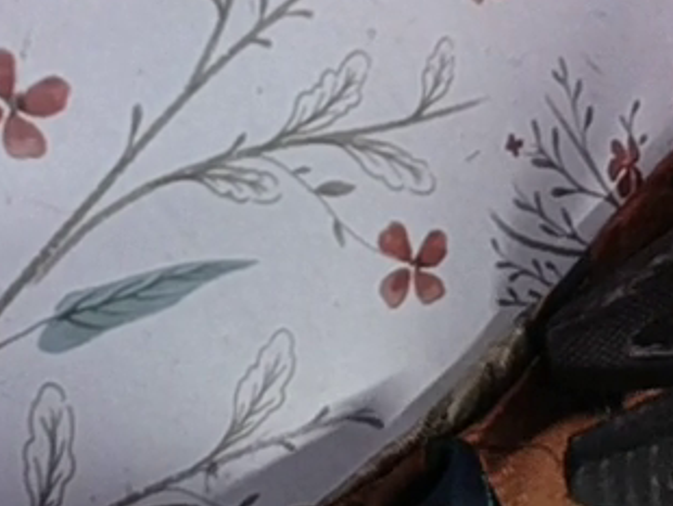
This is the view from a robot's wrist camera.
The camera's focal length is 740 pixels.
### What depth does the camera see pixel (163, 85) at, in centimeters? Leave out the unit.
9.4

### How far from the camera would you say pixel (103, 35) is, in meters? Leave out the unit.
0.089

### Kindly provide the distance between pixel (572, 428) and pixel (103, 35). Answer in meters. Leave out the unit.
0.099

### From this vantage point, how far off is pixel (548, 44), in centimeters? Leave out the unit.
13.1

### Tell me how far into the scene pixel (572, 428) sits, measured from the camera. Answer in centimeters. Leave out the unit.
12.4

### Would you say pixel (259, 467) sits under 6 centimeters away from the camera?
no

